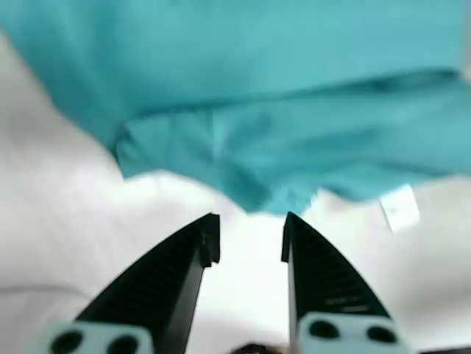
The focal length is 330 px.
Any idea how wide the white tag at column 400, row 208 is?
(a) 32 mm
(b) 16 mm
(b) 16 mm
